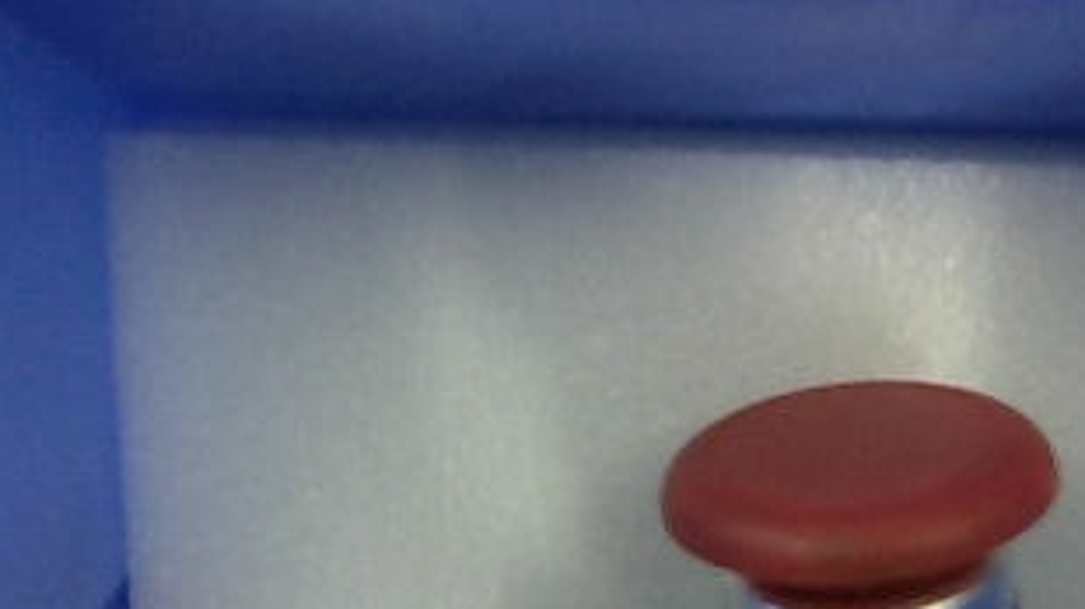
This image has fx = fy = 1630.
Tell me the actual length of the red button. No need to be exact.
Roughly 4 cm
Give me the range from the camera to the red button. No need to be exact.
Roughly 16 cm
